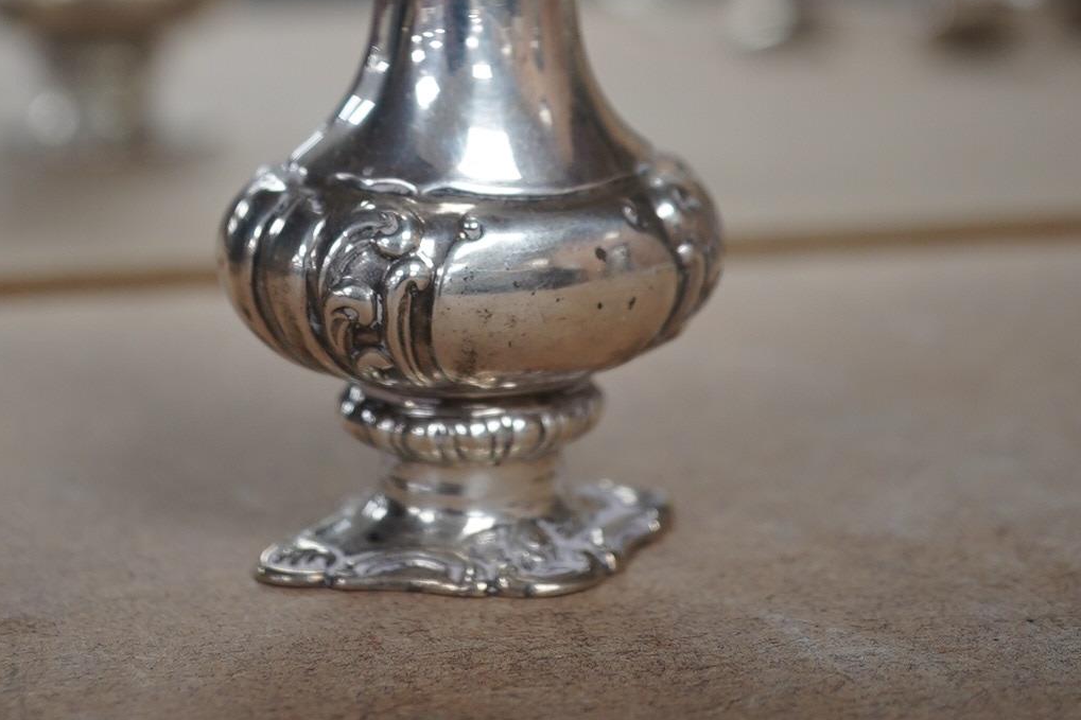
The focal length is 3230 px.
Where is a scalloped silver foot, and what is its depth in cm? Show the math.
Pixel: (472, 545)
Edges: (259, 561), (668, 524)
Span in pixels = √((668 − 259)² + (561 − 524)²) = 411 px
Actual span ≈ 4.1 cm
Depth = focal length × actual span / span in pixels = 3230 × 4.1 / 411 = 32.2 cm
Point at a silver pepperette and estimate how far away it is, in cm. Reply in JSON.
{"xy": [472, 132], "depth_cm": 32.1}
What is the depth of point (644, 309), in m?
0.32
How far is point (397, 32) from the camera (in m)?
0.33
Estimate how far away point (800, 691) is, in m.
0.30
